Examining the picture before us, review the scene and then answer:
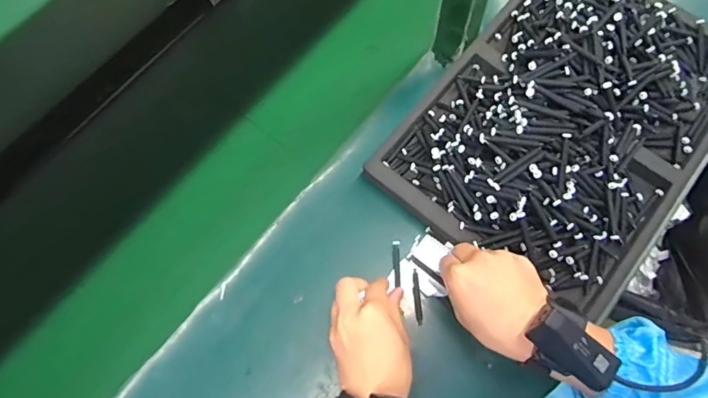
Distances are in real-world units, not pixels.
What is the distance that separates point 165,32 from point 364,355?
0.557 m

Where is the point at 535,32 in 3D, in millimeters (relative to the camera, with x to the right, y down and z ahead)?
(223, -205, 582)

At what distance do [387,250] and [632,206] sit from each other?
0.936 ft

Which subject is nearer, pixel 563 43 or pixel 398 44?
pixel 563 43

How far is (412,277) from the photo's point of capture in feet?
1.741

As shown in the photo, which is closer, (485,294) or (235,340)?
(485,294)

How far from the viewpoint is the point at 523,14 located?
23.52 inches

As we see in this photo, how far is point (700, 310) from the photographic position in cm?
76.4

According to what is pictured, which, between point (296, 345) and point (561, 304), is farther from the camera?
point (296, 345)

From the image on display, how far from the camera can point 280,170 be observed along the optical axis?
0.646m

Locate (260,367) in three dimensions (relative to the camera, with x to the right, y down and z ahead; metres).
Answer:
(-0.101, 0.182, 0.510)

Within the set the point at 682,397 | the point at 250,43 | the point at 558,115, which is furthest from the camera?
the point at 250,43

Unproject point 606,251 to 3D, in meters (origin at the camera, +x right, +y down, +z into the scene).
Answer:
(0.275, 0.057, 0.516)

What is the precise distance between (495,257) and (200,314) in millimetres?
324

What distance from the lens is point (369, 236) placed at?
0.561 metres

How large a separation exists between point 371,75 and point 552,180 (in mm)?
291

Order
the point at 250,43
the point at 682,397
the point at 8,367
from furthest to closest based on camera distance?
1. the point at 250,43
2. the point at 8,367
3. the point at 682,397

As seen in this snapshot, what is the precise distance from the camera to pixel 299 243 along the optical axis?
0.551 meters

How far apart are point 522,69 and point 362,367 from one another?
0.376m

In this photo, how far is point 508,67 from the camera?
1.876ft

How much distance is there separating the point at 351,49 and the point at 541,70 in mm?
264

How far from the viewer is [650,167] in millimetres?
544

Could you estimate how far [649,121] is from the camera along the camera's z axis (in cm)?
56.4
